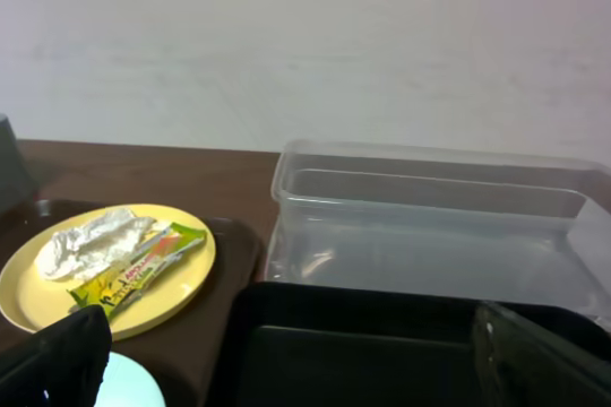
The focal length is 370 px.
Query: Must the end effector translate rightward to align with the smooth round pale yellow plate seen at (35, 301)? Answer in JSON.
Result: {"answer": false}
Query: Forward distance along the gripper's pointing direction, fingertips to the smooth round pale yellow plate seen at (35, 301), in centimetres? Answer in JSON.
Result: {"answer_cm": 17.2}
